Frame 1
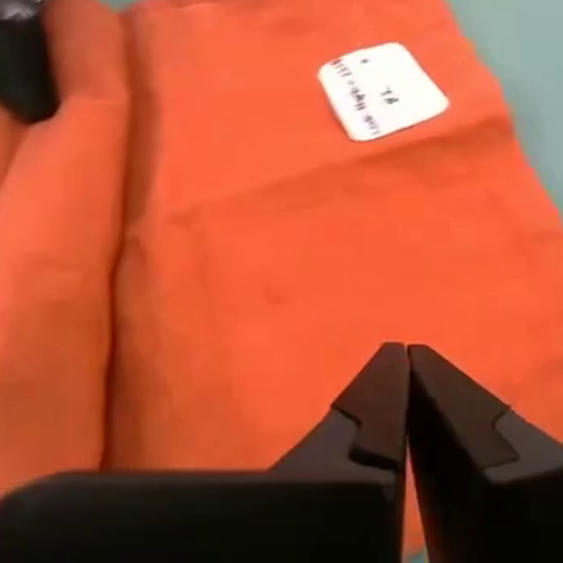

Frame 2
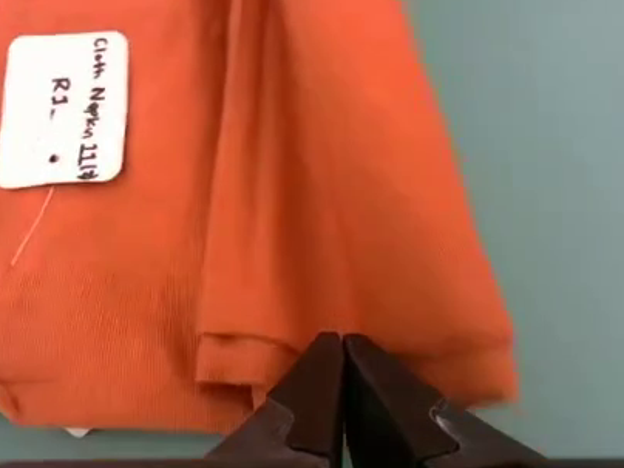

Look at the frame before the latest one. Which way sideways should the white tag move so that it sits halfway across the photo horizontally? Left.
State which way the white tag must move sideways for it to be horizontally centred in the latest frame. Right.
